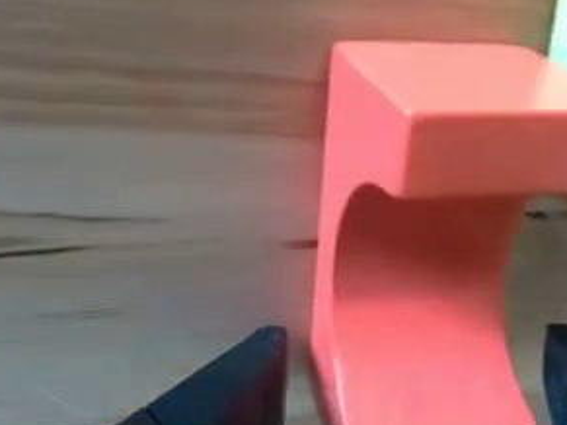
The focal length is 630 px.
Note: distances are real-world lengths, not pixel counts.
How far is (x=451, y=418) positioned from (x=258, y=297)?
3.7cm

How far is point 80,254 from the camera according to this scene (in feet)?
0.319

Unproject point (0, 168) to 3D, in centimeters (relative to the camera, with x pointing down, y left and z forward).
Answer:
(-0.6, 3.7, 8.9)

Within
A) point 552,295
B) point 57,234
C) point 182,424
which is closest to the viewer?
point 182,424

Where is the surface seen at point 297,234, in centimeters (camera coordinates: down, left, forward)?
(0.4, -0.3, 10.3)

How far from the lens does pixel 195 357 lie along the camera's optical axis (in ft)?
0.365

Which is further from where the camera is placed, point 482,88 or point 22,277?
point 22,277

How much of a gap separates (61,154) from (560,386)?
80 mm

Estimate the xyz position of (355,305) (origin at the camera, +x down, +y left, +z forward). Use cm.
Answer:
(1.4, -1.1, 9.4)

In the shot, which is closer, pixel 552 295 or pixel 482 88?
pixel 482 88

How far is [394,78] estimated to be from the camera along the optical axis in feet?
0.247

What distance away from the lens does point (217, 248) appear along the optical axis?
10.1cm

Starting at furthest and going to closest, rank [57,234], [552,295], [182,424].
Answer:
[552,295] > [57,234] > [182,424]

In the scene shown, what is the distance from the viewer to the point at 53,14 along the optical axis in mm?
81

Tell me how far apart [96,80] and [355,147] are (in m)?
0.035

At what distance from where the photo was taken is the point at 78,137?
8.9 cm

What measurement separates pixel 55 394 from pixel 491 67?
86mm

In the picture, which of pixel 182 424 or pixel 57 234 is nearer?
pixel 182 424

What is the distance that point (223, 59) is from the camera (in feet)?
0.286

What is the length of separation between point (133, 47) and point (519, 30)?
5.5cm

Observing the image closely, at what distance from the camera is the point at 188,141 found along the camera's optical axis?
92 mm

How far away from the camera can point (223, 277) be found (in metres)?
0.104

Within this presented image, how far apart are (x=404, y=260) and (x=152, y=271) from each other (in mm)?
39
